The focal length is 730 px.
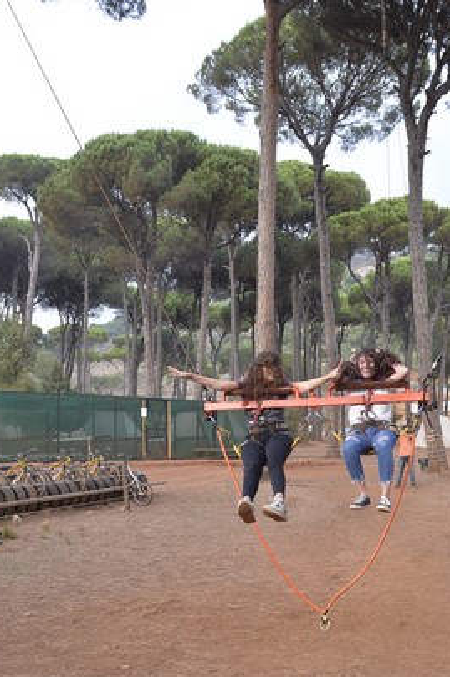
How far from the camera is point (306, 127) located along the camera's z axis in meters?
22.0

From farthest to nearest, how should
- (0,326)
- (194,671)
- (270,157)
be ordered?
(0,326) → (270,157) → (194,671)

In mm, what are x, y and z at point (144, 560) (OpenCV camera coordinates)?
(-844, 2336, 7582)

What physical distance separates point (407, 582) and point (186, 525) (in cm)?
401

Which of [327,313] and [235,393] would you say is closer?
[235,393]

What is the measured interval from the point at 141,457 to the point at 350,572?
48.2 feet

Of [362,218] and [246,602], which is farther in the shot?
[362,218]

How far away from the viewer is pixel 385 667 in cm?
416

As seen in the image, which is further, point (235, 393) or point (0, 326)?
point (0, 326)

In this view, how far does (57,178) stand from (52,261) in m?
10.1

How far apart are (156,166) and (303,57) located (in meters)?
6.40

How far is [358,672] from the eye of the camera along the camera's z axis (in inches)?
160

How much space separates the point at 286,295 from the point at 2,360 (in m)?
14.4

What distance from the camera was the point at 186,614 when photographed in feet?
17.6

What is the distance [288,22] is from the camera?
774 inches

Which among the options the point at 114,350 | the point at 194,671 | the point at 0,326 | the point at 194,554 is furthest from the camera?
the point at 114,350

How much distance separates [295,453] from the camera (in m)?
24.3

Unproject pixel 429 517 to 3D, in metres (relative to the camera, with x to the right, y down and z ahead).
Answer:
(3.02, 2.65, 10.58)

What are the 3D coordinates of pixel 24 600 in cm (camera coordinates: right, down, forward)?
(-158, 207, 570)

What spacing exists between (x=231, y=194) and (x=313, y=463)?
459 inches

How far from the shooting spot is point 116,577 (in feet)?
22.1

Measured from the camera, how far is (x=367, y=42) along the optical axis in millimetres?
16744

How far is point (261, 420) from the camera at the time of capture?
18.3ft
